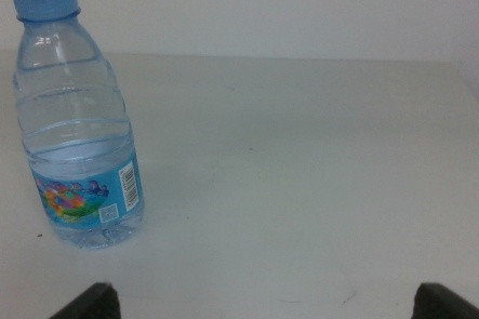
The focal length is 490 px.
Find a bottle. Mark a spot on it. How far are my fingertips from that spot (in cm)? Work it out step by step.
Where the fingertips would meet: at (269, 314), depth ≈ 11.9 cm
Bottle: at (77, 136), depth ≈ 28.6 cm
Forward = object depth - fingertip depth = 28.6 - 11.9 = 16.7 cm
Right of the fingertips ≈ -10.3 cm
Down from the fingertips ≈ -5.9 cm
Total distance = sqrt(forward^2 + right^2 + down^2) = sqrt(16.7^2 + (-10.3)^2 + (-5.9)^2) = 20.5 cm
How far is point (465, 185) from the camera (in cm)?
40.0
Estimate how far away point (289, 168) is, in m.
0.420
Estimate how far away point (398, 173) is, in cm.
41.3
